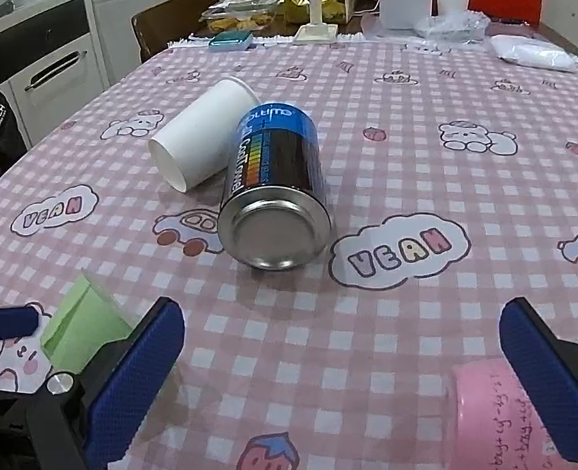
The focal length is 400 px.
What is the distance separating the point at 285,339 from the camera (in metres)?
0.210

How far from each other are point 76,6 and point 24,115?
456 mm

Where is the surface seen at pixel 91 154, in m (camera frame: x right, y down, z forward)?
(-0.218, -0.080, 0.389)

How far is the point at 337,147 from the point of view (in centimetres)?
34.8

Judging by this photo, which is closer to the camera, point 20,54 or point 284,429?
point 284,429

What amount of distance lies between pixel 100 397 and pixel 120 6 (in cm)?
148.4

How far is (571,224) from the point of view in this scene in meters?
0.242

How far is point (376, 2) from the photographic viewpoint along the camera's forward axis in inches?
32.62

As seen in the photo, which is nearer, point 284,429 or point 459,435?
point 459,435

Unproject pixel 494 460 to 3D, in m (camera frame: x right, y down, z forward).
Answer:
(0.066, 0.079, 0.106)

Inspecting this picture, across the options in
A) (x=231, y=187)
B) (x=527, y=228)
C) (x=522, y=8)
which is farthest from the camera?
(x=522, y=8)

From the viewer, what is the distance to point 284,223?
0.213m

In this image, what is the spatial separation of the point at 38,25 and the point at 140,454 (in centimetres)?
135.7

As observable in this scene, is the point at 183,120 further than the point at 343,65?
No

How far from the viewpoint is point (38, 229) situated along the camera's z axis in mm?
301

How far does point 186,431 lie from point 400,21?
733mm

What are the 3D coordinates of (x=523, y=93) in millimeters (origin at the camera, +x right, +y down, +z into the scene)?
(294, -175, 414)

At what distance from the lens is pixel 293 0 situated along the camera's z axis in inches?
27.30

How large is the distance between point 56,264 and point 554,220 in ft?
1.243

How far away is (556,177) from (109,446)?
1.170 ft

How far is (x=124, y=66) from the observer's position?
4.341ft

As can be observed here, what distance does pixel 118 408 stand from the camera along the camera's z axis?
3.14 inches

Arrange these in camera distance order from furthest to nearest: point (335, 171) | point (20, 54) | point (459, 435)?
point (20, 54), point (335, 171), point (459, 435)
